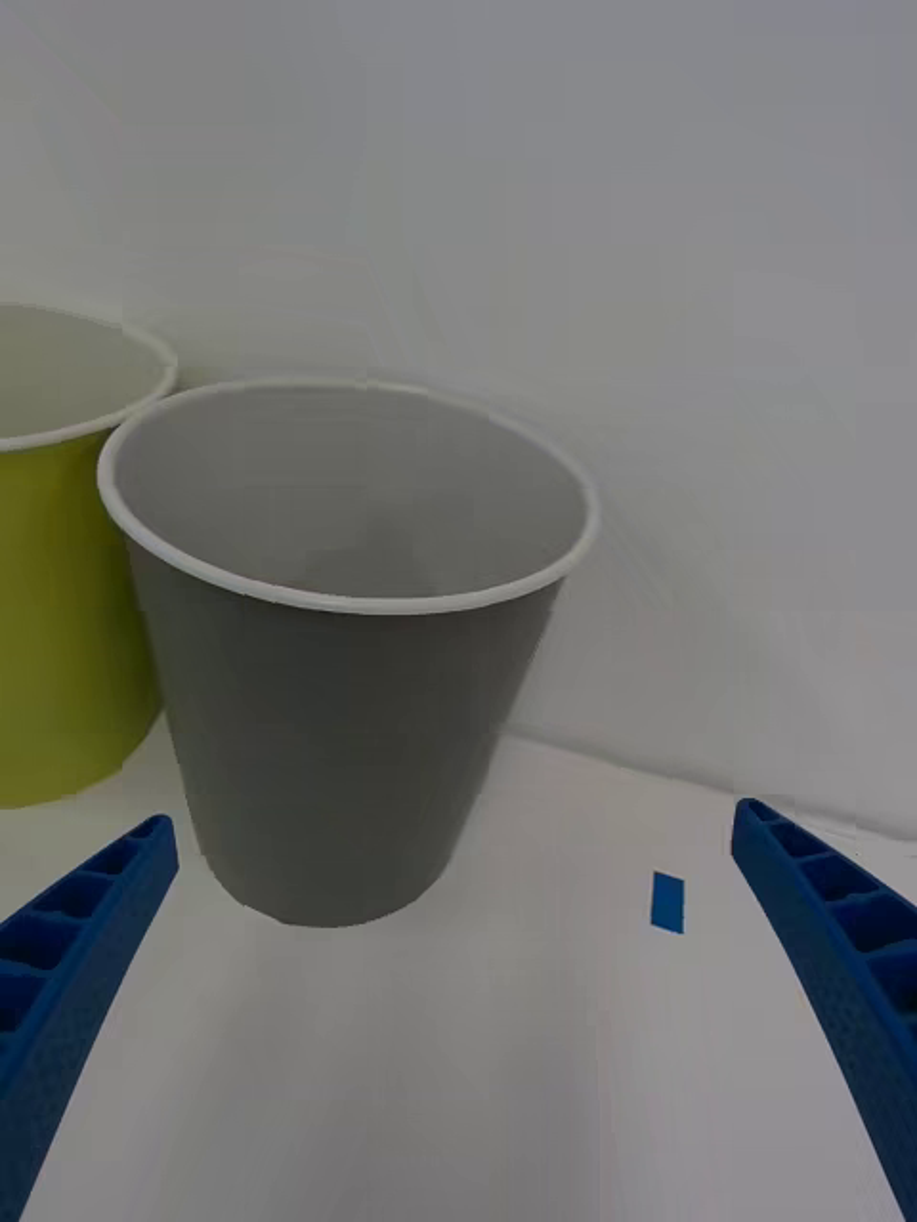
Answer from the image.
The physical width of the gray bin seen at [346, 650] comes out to 17.6 centimetres.
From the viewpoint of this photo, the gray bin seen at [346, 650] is 25.3 centimetres away.
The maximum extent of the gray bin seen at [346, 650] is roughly 25.8 centimetres.
